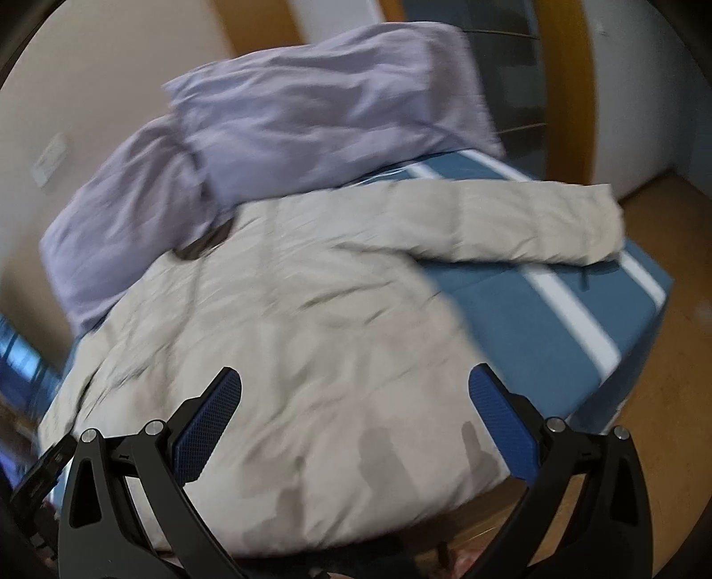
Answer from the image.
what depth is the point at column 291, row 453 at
About 144 millimeters
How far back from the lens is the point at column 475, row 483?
About 117 millimeters
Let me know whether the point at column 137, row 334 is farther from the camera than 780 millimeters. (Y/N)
N
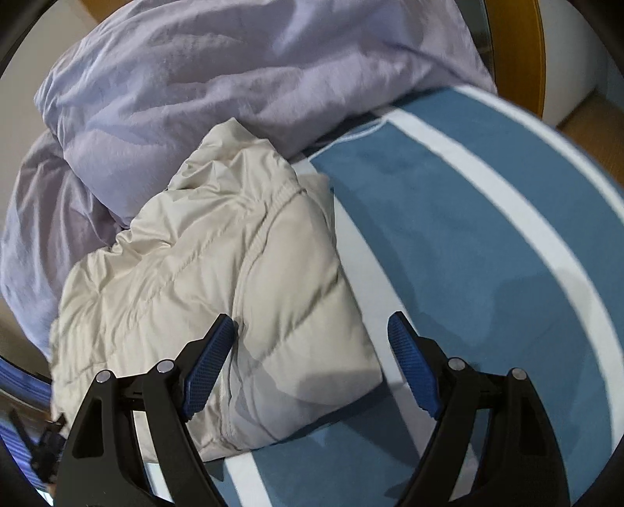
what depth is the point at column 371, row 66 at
About 198 millimeters
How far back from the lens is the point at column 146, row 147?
About 188 millimeters
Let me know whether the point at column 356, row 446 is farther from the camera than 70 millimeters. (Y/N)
Y
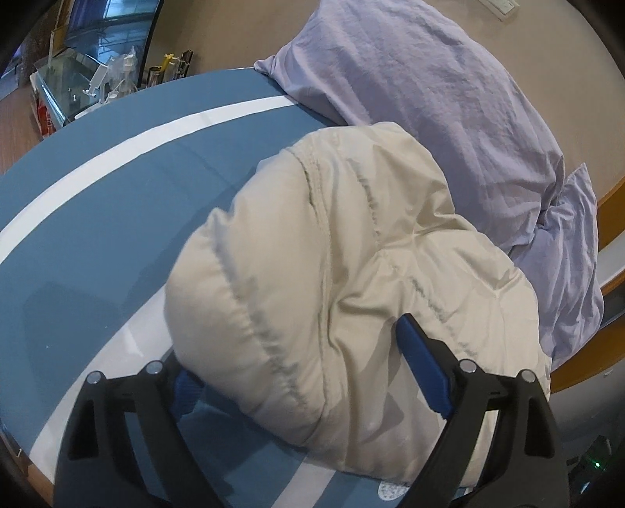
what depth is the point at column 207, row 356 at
About 71 millimeters
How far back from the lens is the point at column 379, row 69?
About 266 millimeters
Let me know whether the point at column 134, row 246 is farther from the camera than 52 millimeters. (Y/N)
Y
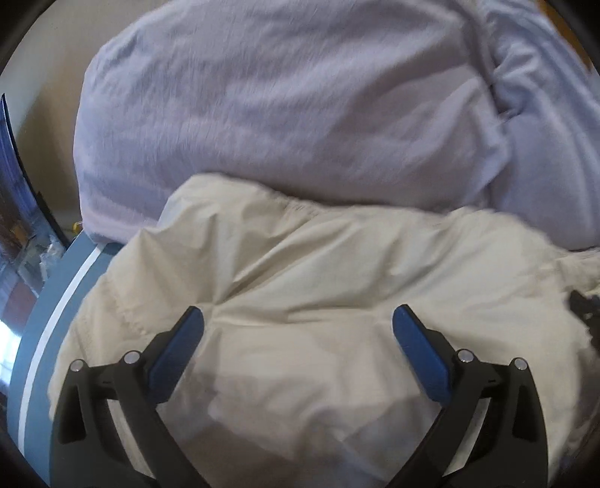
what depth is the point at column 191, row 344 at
About 93 millimeters
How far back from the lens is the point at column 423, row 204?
About 195 millimeters
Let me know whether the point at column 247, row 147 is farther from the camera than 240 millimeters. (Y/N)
N
